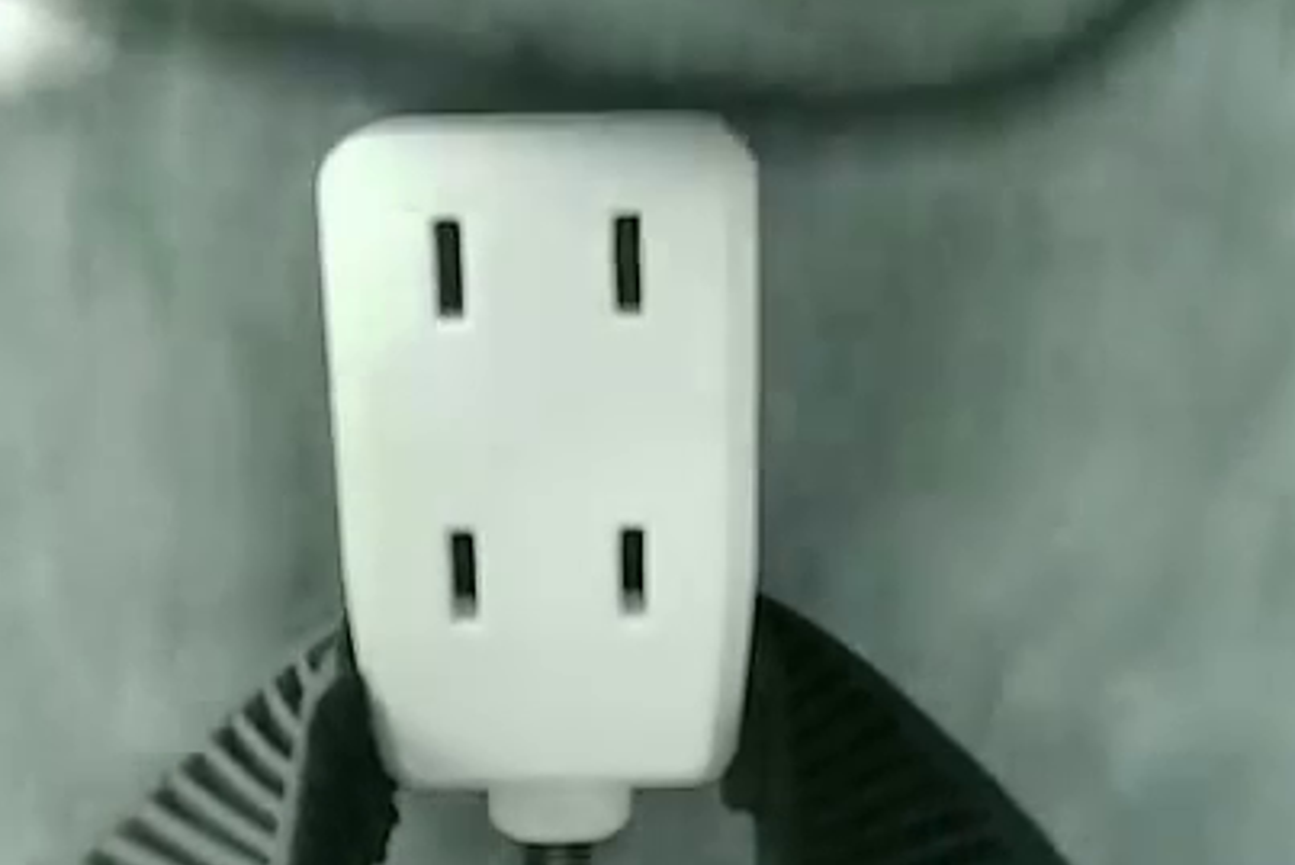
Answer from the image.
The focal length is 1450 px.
Operator: Hey, how wide's the white outlet block? No need to be exact.
Robot: About 0.03 meters across.
Operator: How long is the white outlet block please? No need to be exact.
Robot: It comes to about 0.05 meters.
Operator: please estimate depth for the white outlet block
No need to be exact.
Robot: About 0.10 meters.
